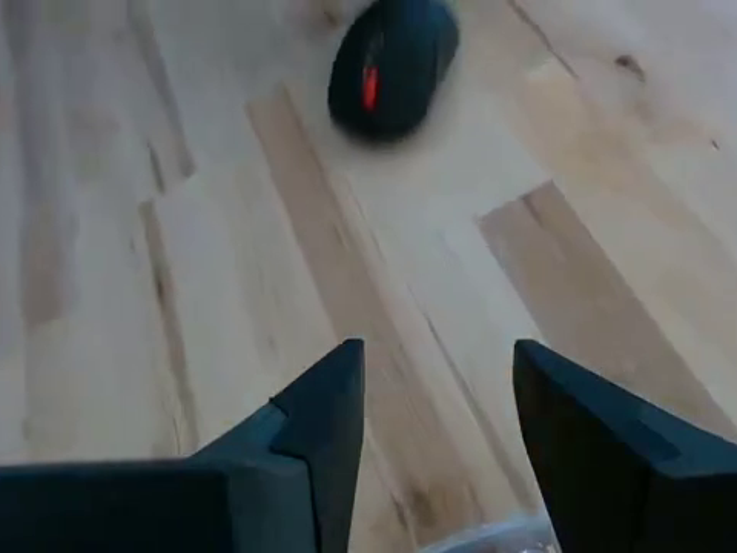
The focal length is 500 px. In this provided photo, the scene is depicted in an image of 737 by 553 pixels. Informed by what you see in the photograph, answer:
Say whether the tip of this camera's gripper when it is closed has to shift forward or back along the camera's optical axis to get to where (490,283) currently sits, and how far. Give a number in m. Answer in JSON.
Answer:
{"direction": "forward", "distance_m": 0.121}

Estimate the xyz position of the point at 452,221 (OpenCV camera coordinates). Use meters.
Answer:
(0.042, -0.027, 0.248)

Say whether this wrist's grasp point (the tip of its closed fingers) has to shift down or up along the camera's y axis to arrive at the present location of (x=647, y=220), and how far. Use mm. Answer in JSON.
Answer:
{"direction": "up", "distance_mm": 44}

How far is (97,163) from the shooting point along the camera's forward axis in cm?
35.0

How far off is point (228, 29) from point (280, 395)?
35.5 centimetres

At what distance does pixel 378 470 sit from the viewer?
0.702 feet

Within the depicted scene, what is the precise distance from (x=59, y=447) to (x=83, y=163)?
19.0 centimetres

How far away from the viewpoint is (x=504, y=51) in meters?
0.279

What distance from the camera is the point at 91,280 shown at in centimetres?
31.0

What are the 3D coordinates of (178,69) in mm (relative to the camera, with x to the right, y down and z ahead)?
(-134, -147, 363)

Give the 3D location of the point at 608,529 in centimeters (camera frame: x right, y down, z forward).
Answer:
(3.3, 3.5, 6.5)

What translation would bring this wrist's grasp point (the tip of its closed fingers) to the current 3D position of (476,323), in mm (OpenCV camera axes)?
(31, 2, 116)

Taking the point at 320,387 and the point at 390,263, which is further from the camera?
the point at 390,263

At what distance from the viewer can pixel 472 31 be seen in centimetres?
29.3

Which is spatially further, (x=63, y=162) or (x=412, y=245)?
(x=63, y=162)

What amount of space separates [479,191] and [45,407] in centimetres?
26.2

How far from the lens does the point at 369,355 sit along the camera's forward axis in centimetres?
23.5

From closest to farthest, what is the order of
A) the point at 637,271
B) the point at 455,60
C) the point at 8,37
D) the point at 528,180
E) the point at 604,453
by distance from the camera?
the point at 604,453 → the point at 637,271 → the point at 528,180 → the point at 455,60 → the point at 8,37

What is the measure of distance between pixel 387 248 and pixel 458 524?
0.130m

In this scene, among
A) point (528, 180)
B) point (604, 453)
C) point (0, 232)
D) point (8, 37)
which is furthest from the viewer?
point (8, 37)

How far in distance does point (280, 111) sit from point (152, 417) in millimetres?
190

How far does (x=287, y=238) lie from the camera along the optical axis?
27.6 cm

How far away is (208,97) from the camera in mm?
341

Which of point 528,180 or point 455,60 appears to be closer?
point 528,180

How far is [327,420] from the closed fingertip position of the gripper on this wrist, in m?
0.045

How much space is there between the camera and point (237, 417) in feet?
0.804

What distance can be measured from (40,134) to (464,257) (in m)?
0.336
